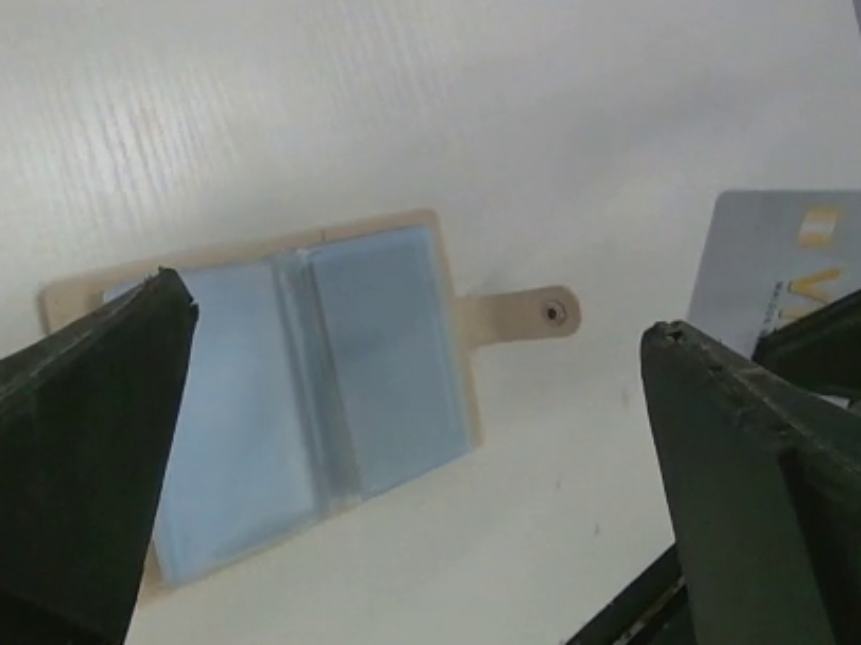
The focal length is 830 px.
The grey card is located 4.2 inches from the end effector's fingertips.
